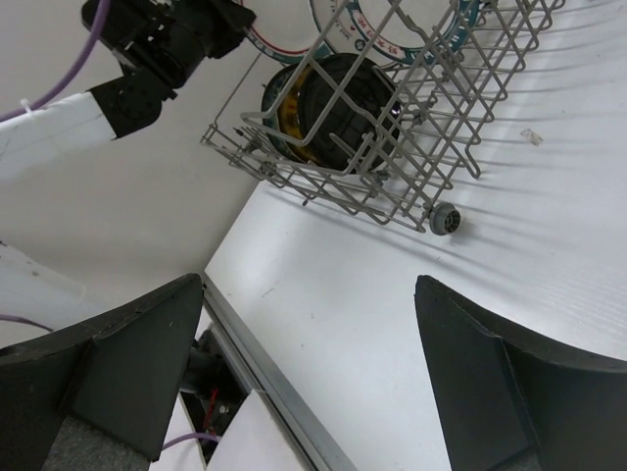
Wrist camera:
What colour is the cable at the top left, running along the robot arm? The cable is purple.
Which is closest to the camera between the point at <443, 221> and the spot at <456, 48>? The point at <443, 221> is nearer.
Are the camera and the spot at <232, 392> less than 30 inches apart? Yep.
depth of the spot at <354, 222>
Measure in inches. Approximately 21.5 inches.
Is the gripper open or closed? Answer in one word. Open
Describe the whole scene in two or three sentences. A grey wire dish rack holding plates and dark round dishes stands on a white surface, seen at a tilt. Two dark gripper fingers reach in from the bottom of the view. Part of a white and black robot arm with a purple cable is visible on the left.
